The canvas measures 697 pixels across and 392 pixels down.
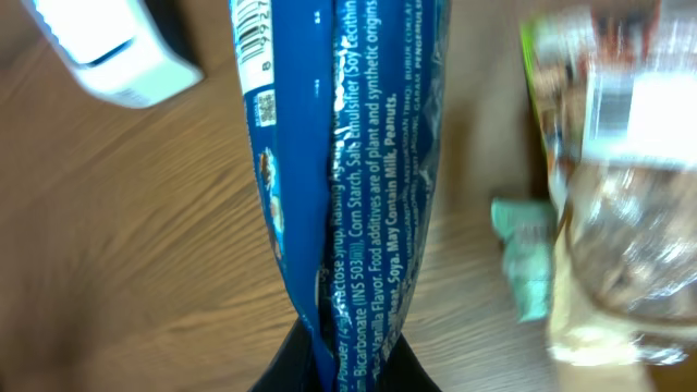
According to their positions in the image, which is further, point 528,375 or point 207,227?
point 207,227

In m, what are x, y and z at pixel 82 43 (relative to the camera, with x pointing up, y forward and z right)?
(0.131, 0.303, -0.228)

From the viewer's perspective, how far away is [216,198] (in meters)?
0.35

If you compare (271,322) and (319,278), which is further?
(271,322)

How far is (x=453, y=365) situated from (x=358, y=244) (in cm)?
27.8

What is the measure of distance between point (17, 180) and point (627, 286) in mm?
644

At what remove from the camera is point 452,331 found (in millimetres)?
287

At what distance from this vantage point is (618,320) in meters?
0.20

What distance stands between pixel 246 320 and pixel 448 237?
0.22m

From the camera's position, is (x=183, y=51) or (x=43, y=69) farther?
(x=43, y=69)

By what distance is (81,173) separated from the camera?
41.8 cm

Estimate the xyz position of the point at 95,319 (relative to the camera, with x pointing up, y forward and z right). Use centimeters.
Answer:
(-15.4, 42.9, -30.7)

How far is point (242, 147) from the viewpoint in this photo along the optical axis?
0.34m

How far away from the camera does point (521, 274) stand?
243 millimetres

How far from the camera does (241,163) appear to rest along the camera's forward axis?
0.34 meters

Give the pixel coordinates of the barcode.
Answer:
(253, 44)

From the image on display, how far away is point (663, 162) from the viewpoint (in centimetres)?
15.9

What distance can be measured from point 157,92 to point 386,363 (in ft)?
1.22
